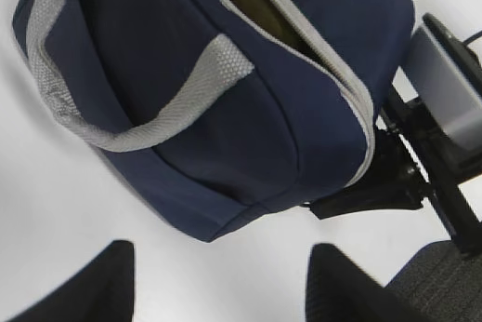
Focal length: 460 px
**What's the left/right, up/down, in/out move that gets the jaws onto the bag at pixel <230, 37>? (Unit: inches)**
For the tool tip to get to the bag at pixel <230, 37>, move it 0.1 inches right, 2.2 inches up and 3.5 inches forward.

